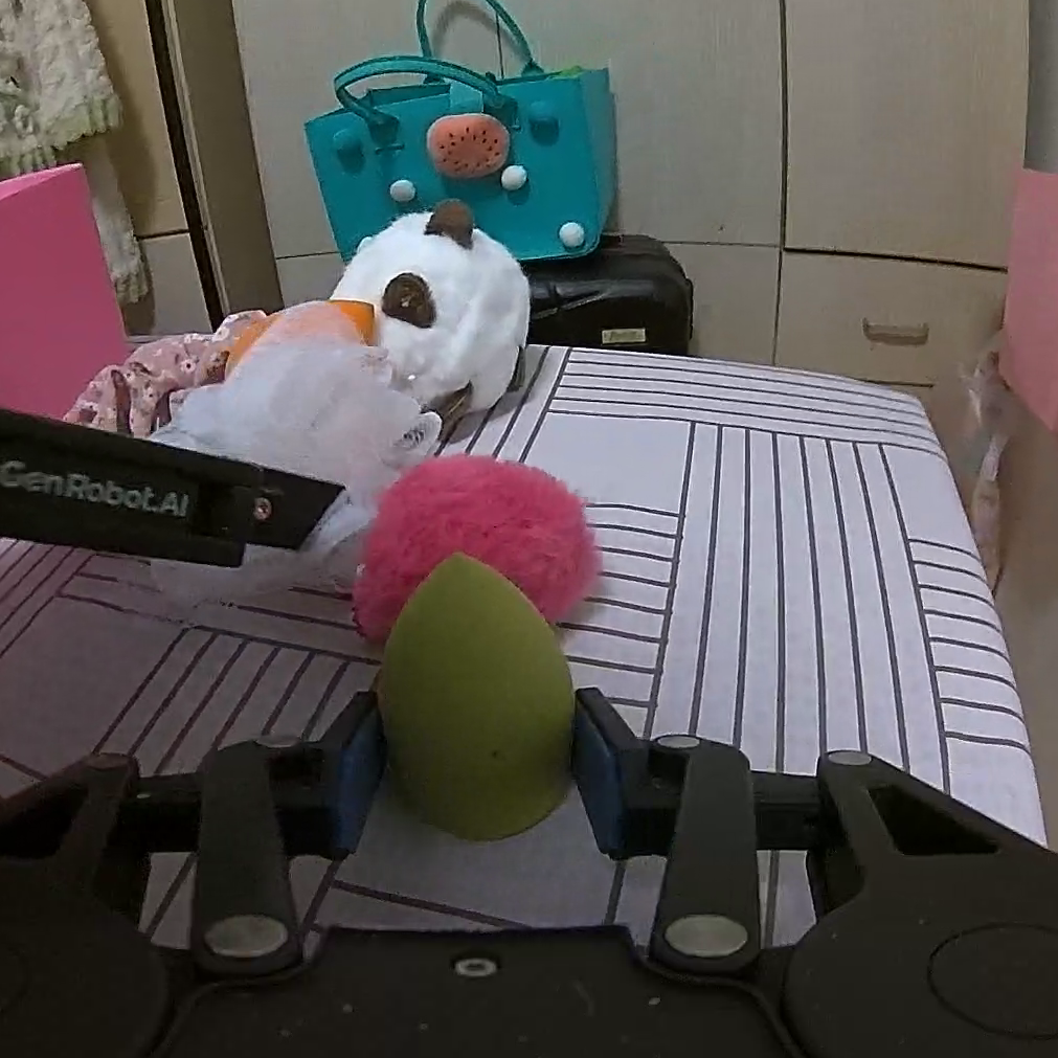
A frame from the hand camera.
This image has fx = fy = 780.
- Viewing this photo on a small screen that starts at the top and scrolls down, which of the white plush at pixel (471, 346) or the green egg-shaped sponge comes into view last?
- The green egg-shaped sponge.
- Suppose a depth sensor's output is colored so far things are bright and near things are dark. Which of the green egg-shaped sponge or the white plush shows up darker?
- The green egg-shaped sponge.
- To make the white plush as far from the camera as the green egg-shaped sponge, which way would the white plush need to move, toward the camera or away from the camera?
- Toward the camera.
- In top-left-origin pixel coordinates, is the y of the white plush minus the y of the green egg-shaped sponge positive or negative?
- Negative.
